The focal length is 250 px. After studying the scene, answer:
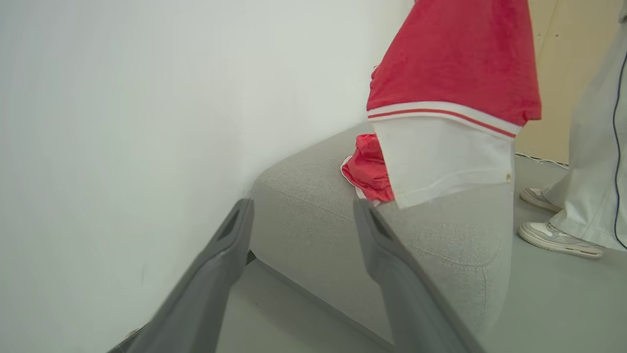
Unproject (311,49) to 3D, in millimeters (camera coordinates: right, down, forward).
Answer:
(-6, -374, 730)

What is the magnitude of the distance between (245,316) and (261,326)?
5.4cm

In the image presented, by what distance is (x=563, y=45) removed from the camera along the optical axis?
1.27 meters

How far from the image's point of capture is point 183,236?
58.5 centimetres

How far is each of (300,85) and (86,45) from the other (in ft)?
1.66

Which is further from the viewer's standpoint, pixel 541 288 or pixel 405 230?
pixel 541 288

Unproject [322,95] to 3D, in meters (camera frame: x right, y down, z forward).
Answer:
(0.030, -0.274, 0.848)

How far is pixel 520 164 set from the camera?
155.0 cm

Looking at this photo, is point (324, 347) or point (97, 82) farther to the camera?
point (324, 347)

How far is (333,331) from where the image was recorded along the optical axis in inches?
24.46

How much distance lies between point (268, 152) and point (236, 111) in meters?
0.17

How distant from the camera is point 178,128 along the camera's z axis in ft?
1.63

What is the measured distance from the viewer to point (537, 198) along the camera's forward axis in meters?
1.12

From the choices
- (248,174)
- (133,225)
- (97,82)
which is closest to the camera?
(97,82)

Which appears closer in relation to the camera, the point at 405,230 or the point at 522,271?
the point at 405,230

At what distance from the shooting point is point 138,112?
428 mm

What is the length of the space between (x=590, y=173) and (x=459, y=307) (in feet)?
1.97

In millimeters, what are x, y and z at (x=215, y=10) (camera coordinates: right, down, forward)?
(-192, -326, 474)

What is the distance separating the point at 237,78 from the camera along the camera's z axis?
56.6cm

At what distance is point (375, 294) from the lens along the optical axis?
474mm

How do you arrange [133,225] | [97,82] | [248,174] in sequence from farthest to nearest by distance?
[248,174]
[133,225]
[97,82]

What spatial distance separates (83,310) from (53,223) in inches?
7.73

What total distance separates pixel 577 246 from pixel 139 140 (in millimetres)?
1336
